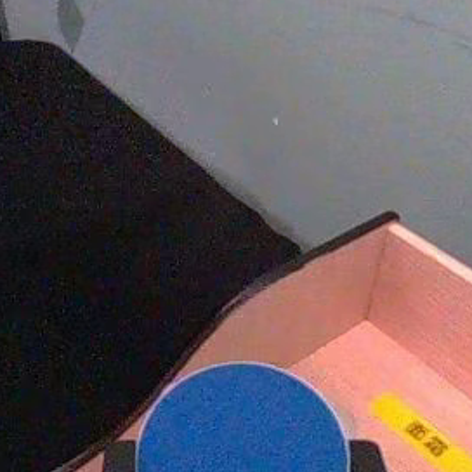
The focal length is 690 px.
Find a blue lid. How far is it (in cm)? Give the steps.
Position in the image: (243, 453)
Endpoints: (137, 464), (347, 464)
Size in pixels = 347 - 137 = 210 px
Actual size ≈ 4.5 cm
Distance = focal length · actual size / size in pixels = 690 · 4.5 / 210 = 14.8 cm
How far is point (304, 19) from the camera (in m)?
0.40
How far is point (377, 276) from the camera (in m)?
0.29
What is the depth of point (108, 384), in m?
0.39
